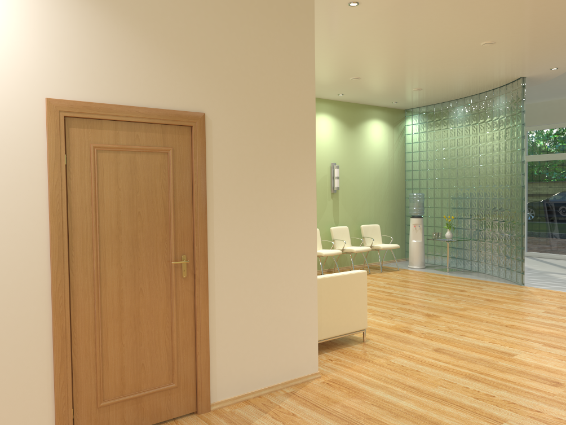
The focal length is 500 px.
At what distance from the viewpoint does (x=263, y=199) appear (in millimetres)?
3834

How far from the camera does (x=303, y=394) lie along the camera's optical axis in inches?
152

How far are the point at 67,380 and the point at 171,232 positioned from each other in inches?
42.9

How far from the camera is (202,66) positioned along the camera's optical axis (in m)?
3.49

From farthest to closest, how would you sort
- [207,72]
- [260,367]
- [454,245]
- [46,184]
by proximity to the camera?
1. [454,245]
2. [260,367]
3. [207,72]
4. [46,184]

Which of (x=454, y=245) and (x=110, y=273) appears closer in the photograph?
(x=110, y=273)

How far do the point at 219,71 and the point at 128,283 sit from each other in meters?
1.60

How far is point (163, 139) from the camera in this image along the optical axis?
334 cm

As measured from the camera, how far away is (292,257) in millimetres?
4022

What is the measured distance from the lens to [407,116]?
11.0m

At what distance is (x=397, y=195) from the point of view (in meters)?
11.0

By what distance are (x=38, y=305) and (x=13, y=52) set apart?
1436mm

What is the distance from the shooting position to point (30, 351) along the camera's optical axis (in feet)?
9.42

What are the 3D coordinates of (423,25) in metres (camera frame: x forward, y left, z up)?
(5.42, -1.52, 2.03)

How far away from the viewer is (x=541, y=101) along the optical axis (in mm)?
11151

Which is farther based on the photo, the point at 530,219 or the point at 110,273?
the point at 530,219

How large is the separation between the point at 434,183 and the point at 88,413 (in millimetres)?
8766

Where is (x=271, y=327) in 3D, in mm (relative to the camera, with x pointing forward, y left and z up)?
(3910, 90, -894)

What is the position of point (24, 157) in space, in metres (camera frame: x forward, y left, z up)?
(2.83, 1.47, 0.31)

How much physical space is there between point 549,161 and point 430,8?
779 centimetres

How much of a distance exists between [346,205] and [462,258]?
2.50 m

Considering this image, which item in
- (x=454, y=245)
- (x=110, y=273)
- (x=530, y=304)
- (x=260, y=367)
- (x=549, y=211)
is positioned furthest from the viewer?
(x=549, y=211)

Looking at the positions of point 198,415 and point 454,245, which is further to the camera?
point 454,245
